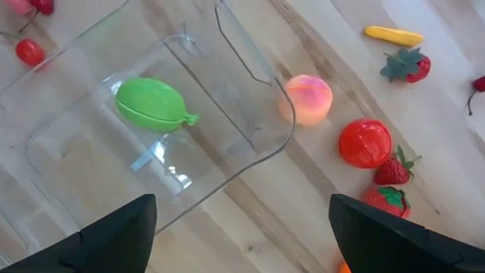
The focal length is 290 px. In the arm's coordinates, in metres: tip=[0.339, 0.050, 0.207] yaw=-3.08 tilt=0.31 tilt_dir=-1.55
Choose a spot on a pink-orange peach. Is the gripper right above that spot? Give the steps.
Pink-orange peach: pixel (308, 91)
Where the gripper would land: (230, 164)
Gap right in the image: about 0.076 m
Gap up in the image: about 0.076 m
Image right, in the arm's axes = (cos(yaw), sin(yaw)) = (cos(-3.08), sin(-3.08)) = (-0.998, -0.062)
Image up, in the arm's axes = (-sin(yaw), cos(yaw)) = (0.062, -0.998)
Move = gap right * image right + gap up * image up = 0.076 * (-0.998, -0.062) + 0.076 * (0.062, -0.998) = (-0.071, -0.081) m
Target = tip + move = (0.339, 0.050) + (-0.071, -0.081) = (0.268, -0.031) m
Length of the move = sqrt((-0.071)^2 + (-0.081)^2) = 0.108 m
Lined up (within 0.02 m)? 0.108 >= 0.02, so no
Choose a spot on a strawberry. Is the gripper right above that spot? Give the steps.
Strawberry: pixel (394, 173)
Where the gripper would land: (230, 164)
Gap right in the image: about 0.179 m
Gap up in the image: about -0.007 m
Image right, in the arm's axes = (cos(yaw), sin(yaw)) = (cos(-3.08), sin(-3.08)) = (-0.998, -0.062)
Image up, in the arm's axes = (-sin(yaw), cos(yaw)) = (0.062, -0.998)
Move = gap right * image right + gap up * image up = 0.179 * (-0.998, -0.062) + (-0.007) * (0.062, -0.998) = (-0.179, -0.004) m
Target = tip + move = (0.339, 0.050) + (-0.179, -0.004) = (0.160, 0.046) m
Length of the move = sqrt((-0.179)^2 + (-0.004)^2) = 0.179 m
Lined up (within 0.02 m)? 0.179 >= 0.02, so no
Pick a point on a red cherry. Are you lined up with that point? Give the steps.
Red cherry: pixel (30, 53)
Where the gripper would land: (230, 164)
Gap right in the image: about -0.205 m
Gap up in the image: about 0.115 m
Image right, in the arm's axes = (cos(yaw), sin(yaw)) = (cos(-3.08), sin(-3.08)) = (-0.998, -0.062)
Image up, in the arm's axes = (-sin(yaw), cos(yaw)) = (0.062, -0.998)
Move = gap right * image right + gap up * image up = -0.205 * (-0.998, -0.062) + 0.115 * (0.062, -0.998) = (0.212, -0.102) m
Target = tip + move = (0.339, 0.050) + (0.212, -0.102) = (0.551, -0.052) m
Length of the move = sqrt(0.212^2 + (-0.102)^2) = 0.235 m
Lined up (within 0.02 m)? 0.235 >= 0.02, so no
